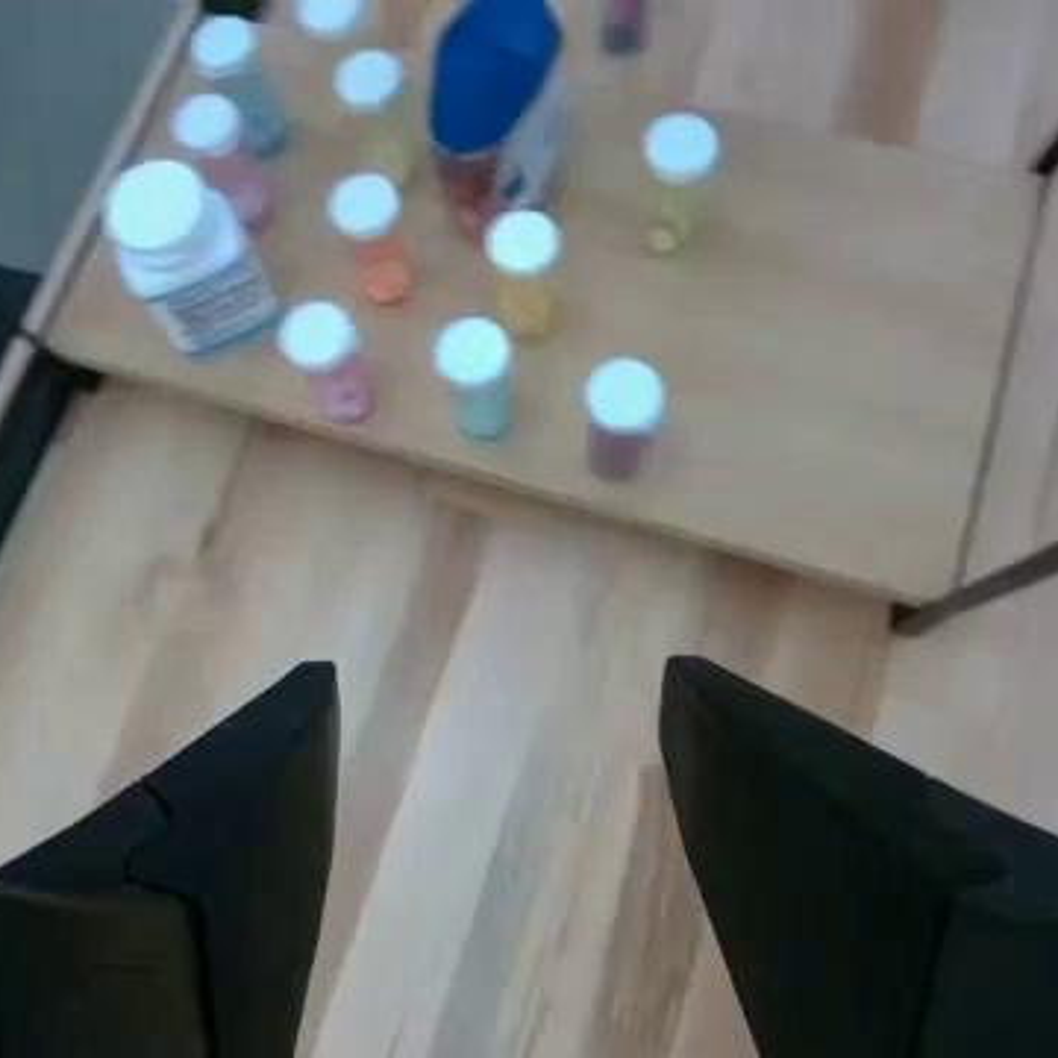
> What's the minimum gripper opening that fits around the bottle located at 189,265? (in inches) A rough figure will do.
I'd estimate 2 inches.
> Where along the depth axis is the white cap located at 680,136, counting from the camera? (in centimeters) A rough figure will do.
It's about 36 centimeters away.
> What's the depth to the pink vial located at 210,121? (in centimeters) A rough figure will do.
The depth is 39 centimeters.
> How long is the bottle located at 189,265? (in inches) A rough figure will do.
Roughly 3 inches at its longest.
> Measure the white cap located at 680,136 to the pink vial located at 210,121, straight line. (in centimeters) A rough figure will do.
It's about 19 centimeters.
